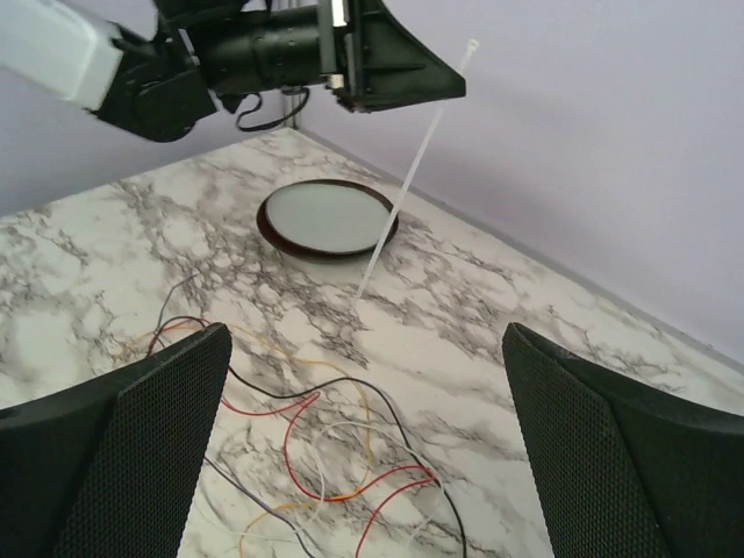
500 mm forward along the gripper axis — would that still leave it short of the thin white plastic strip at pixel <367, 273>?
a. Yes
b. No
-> b. No
